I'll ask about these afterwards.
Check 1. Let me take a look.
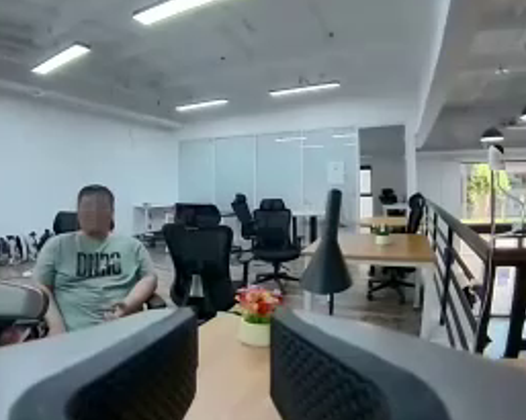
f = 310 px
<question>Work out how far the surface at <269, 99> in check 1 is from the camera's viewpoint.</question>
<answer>~5.67 m</answer>
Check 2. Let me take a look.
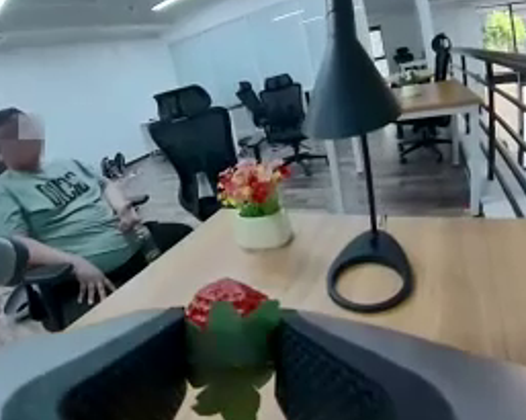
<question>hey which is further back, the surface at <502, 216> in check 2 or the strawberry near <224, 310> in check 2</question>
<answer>the surface at <502, 216> in check 2</answer>
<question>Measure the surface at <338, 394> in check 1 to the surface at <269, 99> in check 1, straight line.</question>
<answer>~6.00 m</answer>
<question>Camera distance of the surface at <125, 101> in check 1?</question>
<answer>~5.40 m</answer>
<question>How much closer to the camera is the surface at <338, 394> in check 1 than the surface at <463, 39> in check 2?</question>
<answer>4.52 m</answer>
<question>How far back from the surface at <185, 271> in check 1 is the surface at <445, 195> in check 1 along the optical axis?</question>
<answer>~3.56 m</answer>
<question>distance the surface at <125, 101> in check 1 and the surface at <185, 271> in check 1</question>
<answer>~4.63 m</answer>
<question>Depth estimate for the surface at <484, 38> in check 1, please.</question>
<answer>~3.49 m</answer>
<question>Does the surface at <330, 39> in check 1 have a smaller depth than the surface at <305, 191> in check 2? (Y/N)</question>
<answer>N</answer>
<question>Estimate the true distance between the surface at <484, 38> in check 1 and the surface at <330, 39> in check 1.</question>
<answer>~2.31 m</answer>
